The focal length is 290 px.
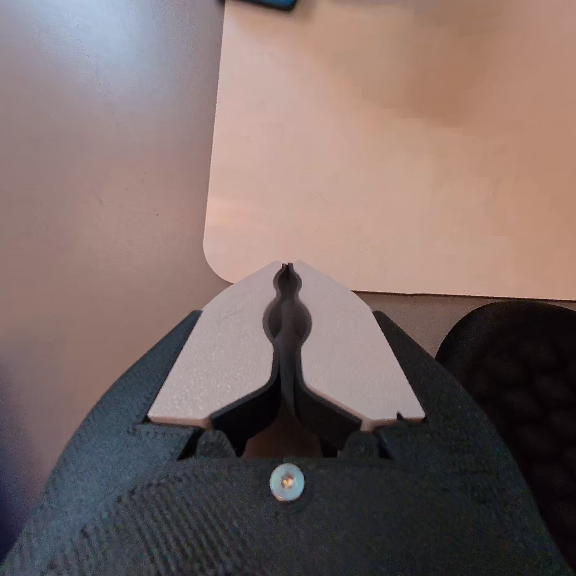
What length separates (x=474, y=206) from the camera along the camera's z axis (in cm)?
15.4

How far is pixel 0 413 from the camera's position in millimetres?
139

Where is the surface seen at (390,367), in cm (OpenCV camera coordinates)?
(2.7, 2.1, 7.6)

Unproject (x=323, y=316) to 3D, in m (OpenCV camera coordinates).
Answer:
(0.012, 0.009, 0.094)

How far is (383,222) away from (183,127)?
0.120 m

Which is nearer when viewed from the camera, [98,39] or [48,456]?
[48,456]

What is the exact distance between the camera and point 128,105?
15.9cm

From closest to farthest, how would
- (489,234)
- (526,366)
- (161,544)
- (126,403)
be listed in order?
1. (161,544)
2. (126,403)
3. (526,366)
4. (489,234)

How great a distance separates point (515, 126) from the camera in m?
0.159

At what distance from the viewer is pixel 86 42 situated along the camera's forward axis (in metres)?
0.163

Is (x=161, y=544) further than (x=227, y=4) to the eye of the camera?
No

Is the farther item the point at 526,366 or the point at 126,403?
the point at 526,366

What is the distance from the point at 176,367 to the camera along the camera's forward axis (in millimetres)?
76

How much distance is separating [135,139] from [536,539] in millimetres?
205

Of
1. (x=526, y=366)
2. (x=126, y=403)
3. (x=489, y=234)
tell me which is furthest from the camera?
(x=489, y=234)

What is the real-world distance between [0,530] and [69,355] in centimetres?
8.1

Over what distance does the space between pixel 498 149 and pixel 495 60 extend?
0.178 ft

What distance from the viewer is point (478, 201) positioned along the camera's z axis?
15.4cm

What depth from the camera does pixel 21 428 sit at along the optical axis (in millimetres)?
139

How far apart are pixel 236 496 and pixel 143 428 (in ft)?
0.088

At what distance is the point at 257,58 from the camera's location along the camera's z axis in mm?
162

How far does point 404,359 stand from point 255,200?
11.1cm

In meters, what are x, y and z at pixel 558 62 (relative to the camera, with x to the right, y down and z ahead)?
(0.156, -0.130, 0.164)
